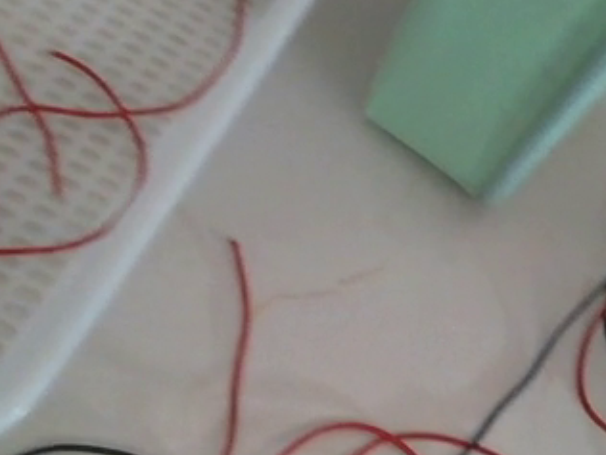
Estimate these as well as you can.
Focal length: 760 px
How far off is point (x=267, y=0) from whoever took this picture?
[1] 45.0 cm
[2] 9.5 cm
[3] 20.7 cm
[1]
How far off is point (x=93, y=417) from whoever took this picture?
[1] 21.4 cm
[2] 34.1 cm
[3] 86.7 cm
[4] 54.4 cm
[2]
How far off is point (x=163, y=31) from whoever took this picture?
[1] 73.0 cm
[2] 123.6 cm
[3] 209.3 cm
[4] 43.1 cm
[4]
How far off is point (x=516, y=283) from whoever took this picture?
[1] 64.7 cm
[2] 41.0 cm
[2]
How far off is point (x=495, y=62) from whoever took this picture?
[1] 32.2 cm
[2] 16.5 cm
[1]
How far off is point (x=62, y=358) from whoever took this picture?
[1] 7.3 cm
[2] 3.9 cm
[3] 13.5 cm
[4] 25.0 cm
[4]
